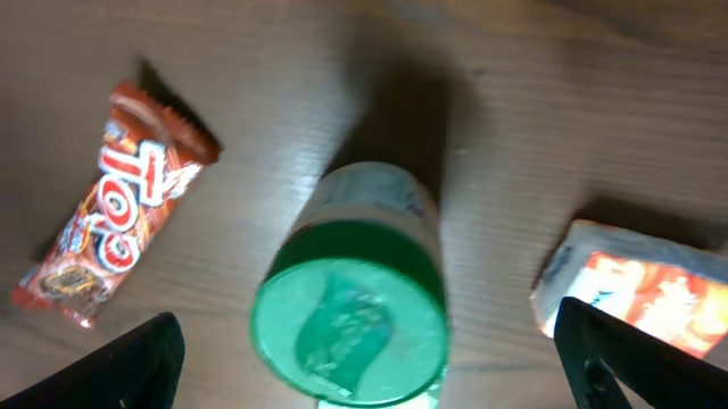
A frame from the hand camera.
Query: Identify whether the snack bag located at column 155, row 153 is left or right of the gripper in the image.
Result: It's left for the snack bag located at column 155, row 153.
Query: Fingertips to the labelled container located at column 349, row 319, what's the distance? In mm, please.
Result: The gap is 21 millimeters.
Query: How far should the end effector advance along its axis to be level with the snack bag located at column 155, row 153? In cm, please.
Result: Still 9.1 centimeters.
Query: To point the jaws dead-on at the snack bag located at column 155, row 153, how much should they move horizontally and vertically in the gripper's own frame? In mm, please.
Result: Move 95 millimeters to the left and 21 millimeters up.
